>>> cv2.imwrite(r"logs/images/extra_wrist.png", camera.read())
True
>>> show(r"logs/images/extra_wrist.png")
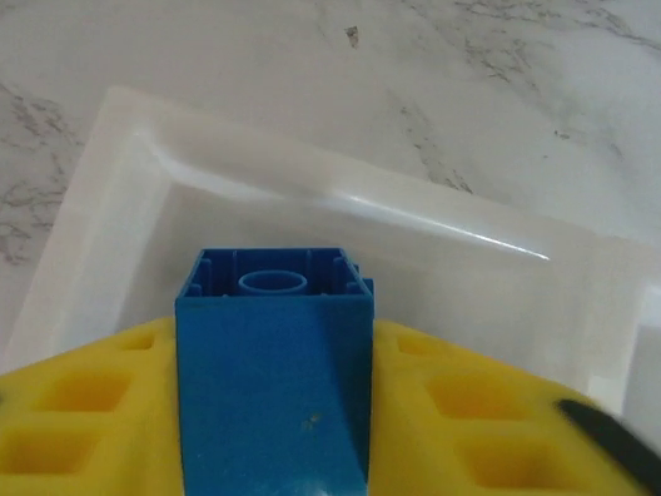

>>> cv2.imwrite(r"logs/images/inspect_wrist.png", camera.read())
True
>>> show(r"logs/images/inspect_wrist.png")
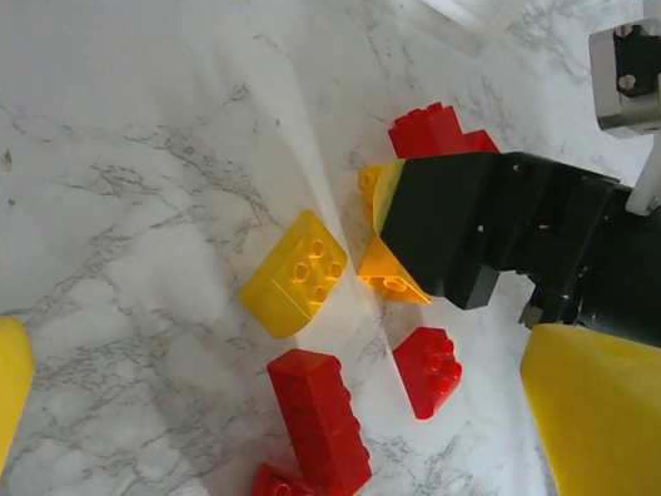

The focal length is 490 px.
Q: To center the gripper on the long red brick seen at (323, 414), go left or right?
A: Right
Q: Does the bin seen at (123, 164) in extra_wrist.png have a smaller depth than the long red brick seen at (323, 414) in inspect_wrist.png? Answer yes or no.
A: Yes
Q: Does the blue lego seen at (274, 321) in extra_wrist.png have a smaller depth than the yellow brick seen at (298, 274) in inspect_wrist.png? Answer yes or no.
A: Yes
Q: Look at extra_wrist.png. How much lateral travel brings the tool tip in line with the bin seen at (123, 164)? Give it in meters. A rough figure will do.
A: 0.04 m to the left
